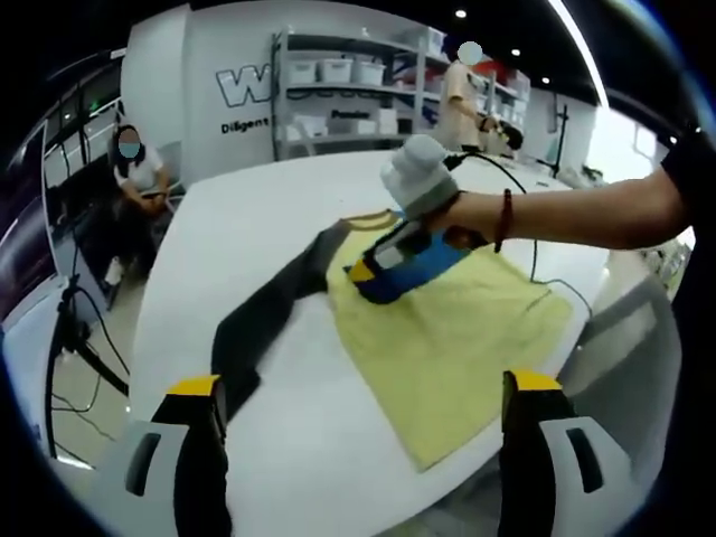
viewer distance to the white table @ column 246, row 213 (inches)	21.0
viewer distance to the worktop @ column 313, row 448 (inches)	6.5
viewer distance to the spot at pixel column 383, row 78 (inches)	93.1
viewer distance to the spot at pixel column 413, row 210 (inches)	9.3
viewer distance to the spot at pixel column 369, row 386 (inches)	8.7
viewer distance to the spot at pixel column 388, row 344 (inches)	10.3
